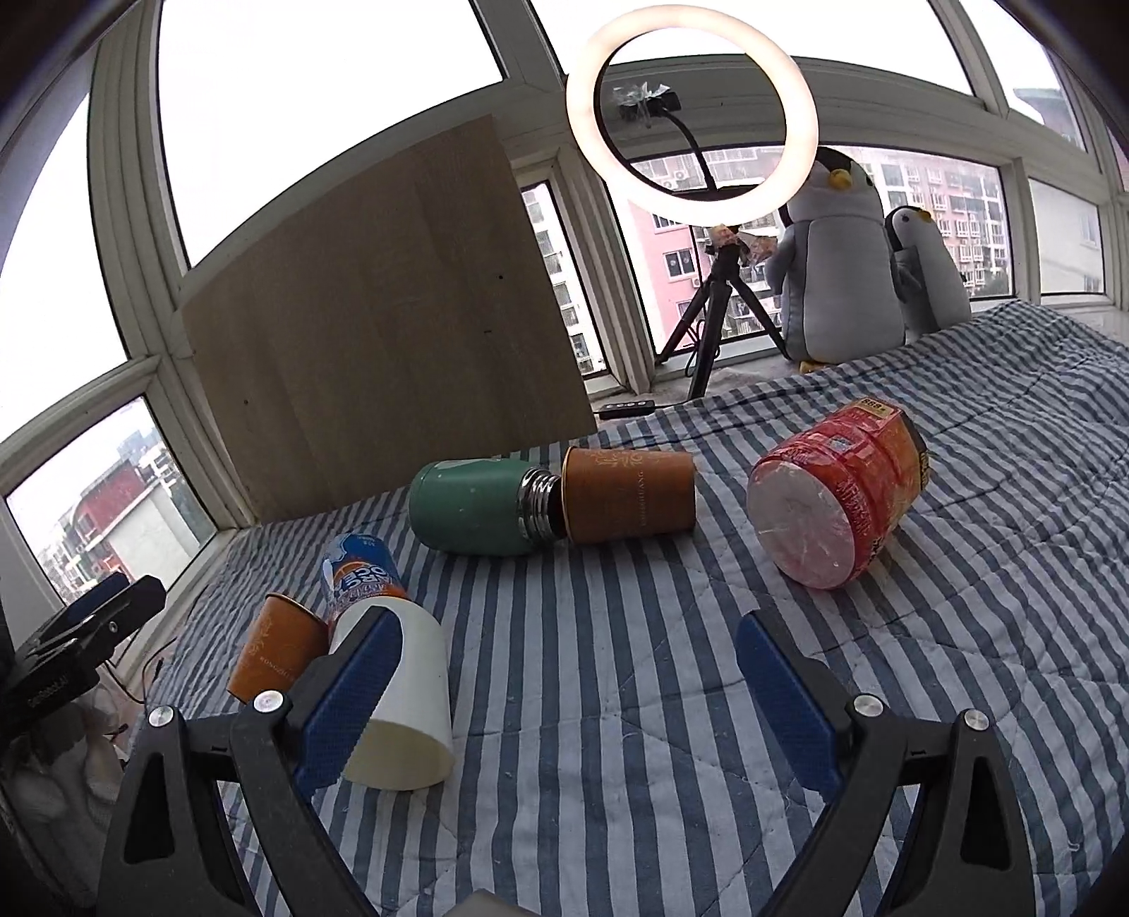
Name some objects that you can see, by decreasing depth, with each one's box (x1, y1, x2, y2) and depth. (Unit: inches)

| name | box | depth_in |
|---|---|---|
| wooden board | [183, 118, 595, 521] | 18.1 |
| black tripod | [656, 242, 787, 399] | 16.7 |
| gray penguin plush toy | [765, 146, 905, 363] | 16.1 |
| green thermos bottle | [409, 458, 565, 557] | 12.2 |
| blue can | [322, 533, 409, 617] | 11.1 |
| brown paper cup | [562, 447, 696, 544] | 11.1 |
| brown paper cup | [227, 593, 329, 703] | 9.8 |
| red plastic canister | [747, 397, 929, 590] | 7.3 |
| white paper cup | [330, 597, 454, 791] | 6.5 |

